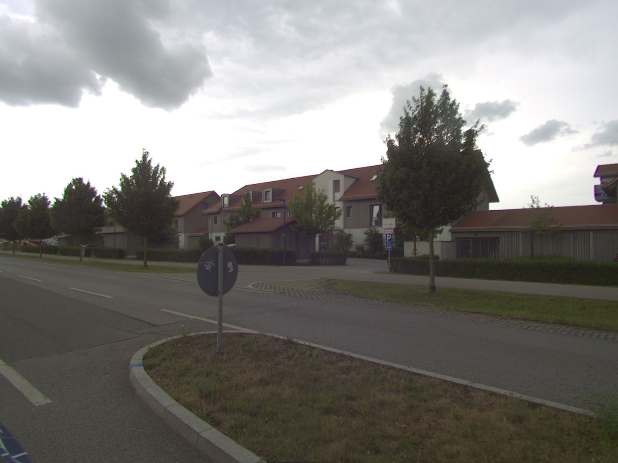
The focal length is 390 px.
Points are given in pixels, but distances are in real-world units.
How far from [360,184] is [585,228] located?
20.6 m

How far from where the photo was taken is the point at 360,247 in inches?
1562

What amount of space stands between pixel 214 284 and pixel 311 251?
49.5ft

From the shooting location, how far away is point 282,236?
28.7m

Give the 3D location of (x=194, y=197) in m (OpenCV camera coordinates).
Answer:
(-20.35, -5.87, 67.80)

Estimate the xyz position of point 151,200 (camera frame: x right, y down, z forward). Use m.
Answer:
(-10.09, -1.90, 24.24)

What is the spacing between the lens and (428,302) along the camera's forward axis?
11.3 metres

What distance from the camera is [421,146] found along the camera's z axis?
1125 centimetres

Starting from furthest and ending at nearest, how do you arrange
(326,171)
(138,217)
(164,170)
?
(326,171) → (164,170) → (138,217)

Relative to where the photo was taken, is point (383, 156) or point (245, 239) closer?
point (383, 156)

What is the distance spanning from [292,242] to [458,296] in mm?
18417

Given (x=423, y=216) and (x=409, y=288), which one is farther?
(x=409, y=288)

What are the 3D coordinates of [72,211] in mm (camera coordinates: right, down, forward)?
(-20131, -1687, 32052)

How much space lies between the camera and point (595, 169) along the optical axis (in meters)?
40.7

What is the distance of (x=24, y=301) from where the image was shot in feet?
29.8

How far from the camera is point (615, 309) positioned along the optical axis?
10.0 meters

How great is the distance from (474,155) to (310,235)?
717 inches

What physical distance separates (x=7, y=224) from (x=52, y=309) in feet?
164

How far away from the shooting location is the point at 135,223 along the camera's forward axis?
2368cm

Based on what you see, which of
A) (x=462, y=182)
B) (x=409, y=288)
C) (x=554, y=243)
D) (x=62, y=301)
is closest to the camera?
(x=62, y=301)

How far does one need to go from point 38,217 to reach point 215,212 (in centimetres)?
2156

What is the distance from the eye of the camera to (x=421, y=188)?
11.3m

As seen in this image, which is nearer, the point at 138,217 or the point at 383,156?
the point at 383,156
